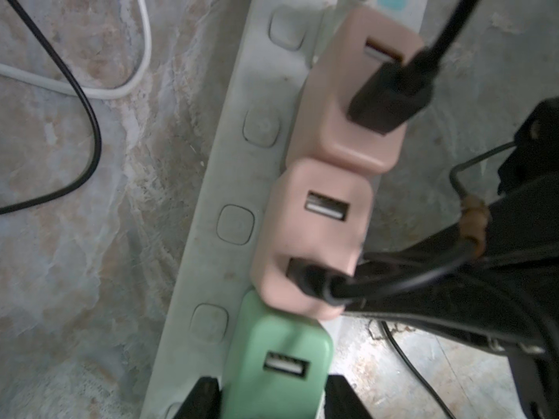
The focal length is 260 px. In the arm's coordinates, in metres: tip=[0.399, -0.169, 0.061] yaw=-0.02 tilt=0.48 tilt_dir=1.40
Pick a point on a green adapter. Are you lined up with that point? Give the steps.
Green adapter: at (278, 363)
Spot straight below the gripper: (273, 386)
Offset right in the picture ≈ 0.000 m
Offset up in the picture ≈ 0.018 m
Picture right, in the arm's axes = (cos(yaw), sin(yaw)) = (cos(-0.02), sin(-0.02)) = (1.000, -0.020)
Picture up, in the arm's axes = (-sin(yaw), cos(yaw)) = (0.020, 1.000)
Move = offset right × picture right + offset up × picture up = 0.000 × (1.000, -0.020) + 0.018 × (0.020, 1.000) = (0.000, 0.018) m
New position = tip + move = (0.399, -0.169) + (0.000, 0.018) = (0.399, -0.151) m
Distance to move = √(0.000² + 0.018²) = 0.018 m
Lined up (within 0.02 m)? 0.018 < 0.02, so yes
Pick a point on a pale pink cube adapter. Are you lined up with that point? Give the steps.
Pale pink cube adapter: at (317, 216)
Spot straight below the gripper: (273, 386)
Offset right in the picture ≈ 0.011 m
Offset up in the picture ≈ 0.055 m
Picture right, in the arm's axes = (cos(yaw), sin(yaw)) = (cos(-0.02), sin(-0.02)) = (1.000, -0.020)
Picture up, in the arm's axes = (-sin(yaw), cos(yaw)) = (0.020, 1.000)
Move = offset right × picture right + offset up × picture up = 0.011 × (1.000, -0.020) + 0.055 × (0.020, 1.000) = (0.012, 0.055) m
New position = tip + move = (0.399, -0.169) + (0.012, 0.055) = (0.411, -0.114) m
Distance to move = √(0.012² + 0.055²) = 0.056 m
Lined up (within 0.02 m)? 0.056 ≥ 0.02, so no
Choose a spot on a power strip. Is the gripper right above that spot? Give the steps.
Power strip: at (283, 30)
Spot straight below the gripper: (273, 386)
Offset right in the picture ≈ 0.006 m
Offset up in the picture ≈ 0.131 m
Picture right, in the arm's axes = (cos(yaw), sin(yaw)) = (cos(-0.02), sin(-0.02)) = (1.000, -0.020)
Picture up, in the arm's axes = (-sin(yaw), cos(yaw)) = (0.020, 1.000)
Move = offset right × picture right + offset up × picture up = 0.006 × (1.000, -0.020) + 0.131 × (0.020, 1.000) = (0.009, 0.131) m
New position = tip + move = (0.399, -0.169) + (0.009, 0.131) = (0.408, -0.038) m
Distance to move = √(0.009² + 0.131²) = 0.131 m
Lined up (within 0.02 m)? 0.131 ≥ 0.02, so no
